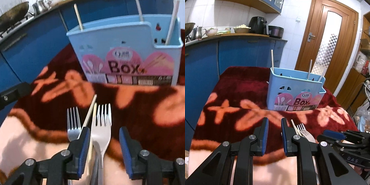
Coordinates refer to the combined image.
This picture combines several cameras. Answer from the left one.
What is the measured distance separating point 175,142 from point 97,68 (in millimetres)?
175

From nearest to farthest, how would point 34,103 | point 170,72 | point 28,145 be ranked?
1. point 170,72
2. point 28,145
3. point 34,103

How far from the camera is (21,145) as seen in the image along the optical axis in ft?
0.65

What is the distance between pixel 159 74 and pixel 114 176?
0.543 feet

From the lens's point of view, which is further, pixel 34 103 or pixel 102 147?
pixel 34 103

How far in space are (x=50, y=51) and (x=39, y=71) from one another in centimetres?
13.1

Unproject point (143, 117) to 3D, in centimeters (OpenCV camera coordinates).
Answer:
(7.1, 3.4, 15.7)

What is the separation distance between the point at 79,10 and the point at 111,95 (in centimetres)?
62.2

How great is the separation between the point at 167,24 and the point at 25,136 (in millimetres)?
343

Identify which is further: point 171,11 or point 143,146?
point 171,11

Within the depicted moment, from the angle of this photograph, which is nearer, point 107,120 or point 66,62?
point 107,120

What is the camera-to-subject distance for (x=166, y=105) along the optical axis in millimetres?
155

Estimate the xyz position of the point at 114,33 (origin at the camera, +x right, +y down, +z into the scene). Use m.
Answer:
(0.030, -0.084, 0.157)

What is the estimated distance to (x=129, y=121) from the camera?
0.526ft

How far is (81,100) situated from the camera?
22.0 cm

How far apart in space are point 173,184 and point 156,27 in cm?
22.3

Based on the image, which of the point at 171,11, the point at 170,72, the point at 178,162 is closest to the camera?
the point at 178,162

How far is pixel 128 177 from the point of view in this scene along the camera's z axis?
110 millimetres

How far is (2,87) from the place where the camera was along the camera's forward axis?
0.57 meters

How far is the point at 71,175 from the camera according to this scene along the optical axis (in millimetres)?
63

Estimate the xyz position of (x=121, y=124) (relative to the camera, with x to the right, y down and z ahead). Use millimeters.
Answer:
(39, 45, 161)

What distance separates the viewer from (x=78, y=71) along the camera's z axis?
0.33 m

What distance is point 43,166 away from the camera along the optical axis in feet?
0.23
